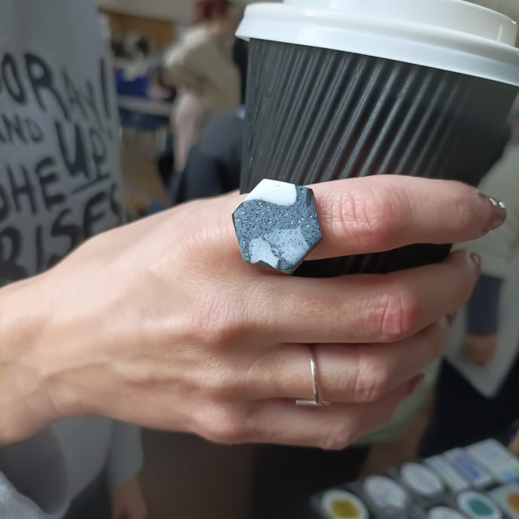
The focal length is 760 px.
* **estimated depth of the hexagonal ring at pixel 277,226:** 0.211 meters.
* **the silver band ring at pixel 316,386 depth value:** 0.237 meters.
* **direct distance the spot at pixel 394,114–the silver band ring at pixel 316,386:** 0.086 meters.
* **the hexagonal ring at pixel 277,226 → the black ribbed cup at pixel 365,129 length:** 0.041 meters.
* **estimated depth of the black ribbed cup at pixel 365,129:** 0.223 meters.
* **the spot at pixel 122,298 distance from viewpoint:** 0.238 meters.
* **the spot at pixel 5,301 distance from viewpoint:** 0.265 meters.
* **depth of the spot at pixel 244,345:** 0.232 meters.
